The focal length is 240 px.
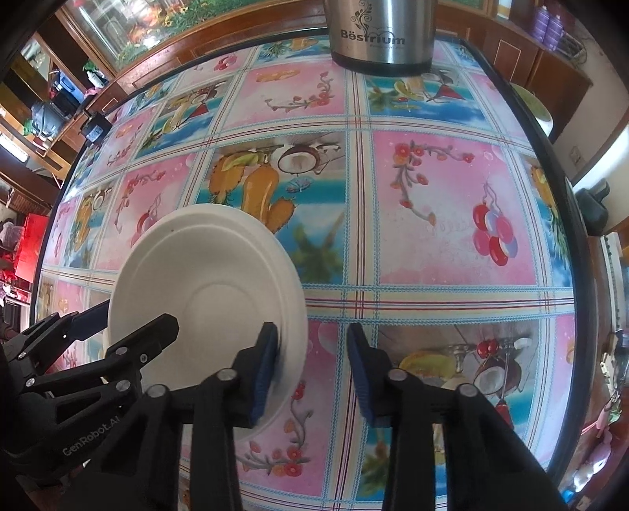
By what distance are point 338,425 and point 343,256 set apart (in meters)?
0.10

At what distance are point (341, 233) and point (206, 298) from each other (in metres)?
0.10

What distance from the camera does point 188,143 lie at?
0.683 feet

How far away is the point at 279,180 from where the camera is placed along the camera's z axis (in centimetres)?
17.1

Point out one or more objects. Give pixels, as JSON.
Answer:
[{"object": "red bag", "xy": [29, 243]}]

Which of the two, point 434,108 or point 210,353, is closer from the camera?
point 210,353

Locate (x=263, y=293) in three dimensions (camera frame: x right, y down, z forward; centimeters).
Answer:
(-2.8, 1.6, 13.6)

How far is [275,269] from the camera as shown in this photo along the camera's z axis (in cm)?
10.7

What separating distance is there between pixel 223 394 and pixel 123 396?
0.143 ft

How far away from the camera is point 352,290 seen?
0.460 feet

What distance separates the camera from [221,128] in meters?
0.20

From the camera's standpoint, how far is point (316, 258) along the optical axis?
0.15 metres

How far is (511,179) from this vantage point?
0.14 m

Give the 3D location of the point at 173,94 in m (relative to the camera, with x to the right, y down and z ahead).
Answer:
(-0.217, -0.270, 0.262)

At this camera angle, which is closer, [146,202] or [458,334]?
[458,334]

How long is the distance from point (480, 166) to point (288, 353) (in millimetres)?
192

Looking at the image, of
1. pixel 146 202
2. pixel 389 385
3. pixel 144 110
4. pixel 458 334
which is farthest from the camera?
pixel 144 110

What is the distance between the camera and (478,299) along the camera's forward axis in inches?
4.87
